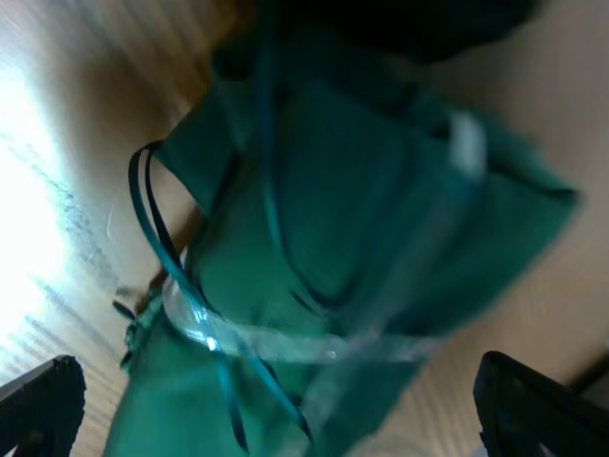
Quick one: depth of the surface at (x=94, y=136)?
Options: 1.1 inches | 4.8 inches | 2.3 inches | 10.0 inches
4.8 inches
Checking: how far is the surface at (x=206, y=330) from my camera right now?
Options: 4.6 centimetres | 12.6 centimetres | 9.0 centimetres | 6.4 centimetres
12.6 centimetres
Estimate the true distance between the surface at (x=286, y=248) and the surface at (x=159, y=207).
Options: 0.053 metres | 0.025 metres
0.053 metres
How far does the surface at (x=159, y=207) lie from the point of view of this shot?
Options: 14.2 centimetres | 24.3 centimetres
14.2 centimetres
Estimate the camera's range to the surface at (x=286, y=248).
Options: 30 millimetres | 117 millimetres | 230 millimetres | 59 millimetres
117 millimetres
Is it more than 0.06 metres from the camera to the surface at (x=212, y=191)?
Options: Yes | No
Yes
